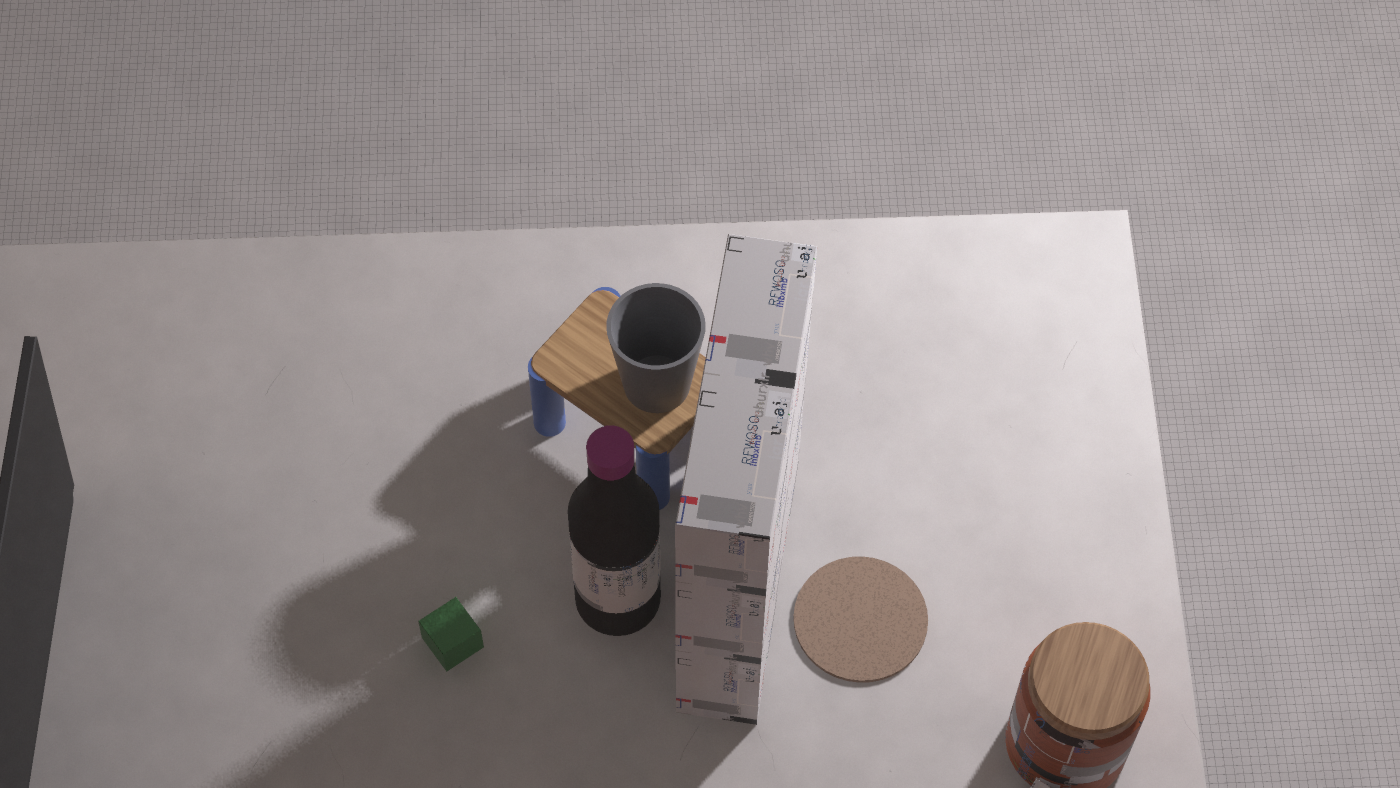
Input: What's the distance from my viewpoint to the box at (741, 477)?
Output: 1.56 m from the camera.
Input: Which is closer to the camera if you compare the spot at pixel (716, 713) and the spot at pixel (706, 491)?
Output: It's the spot at pixel (706, 491).
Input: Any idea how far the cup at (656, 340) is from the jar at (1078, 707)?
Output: My estimate is 0.39 m.
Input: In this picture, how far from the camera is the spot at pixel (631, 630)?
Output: The camera is 1.83 m from the spot at pixel (631, 630).
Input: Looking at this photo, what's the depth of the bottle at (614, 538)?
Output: Somewhere near 1.70 m.
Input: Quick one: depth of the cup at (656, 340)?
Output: About 1.82 m.
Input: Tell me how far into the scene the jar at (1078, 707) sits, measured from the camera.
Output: Estimated at 1.68 m.
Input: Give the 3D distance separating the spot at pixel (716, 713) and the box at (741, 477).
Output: ~0.29 m
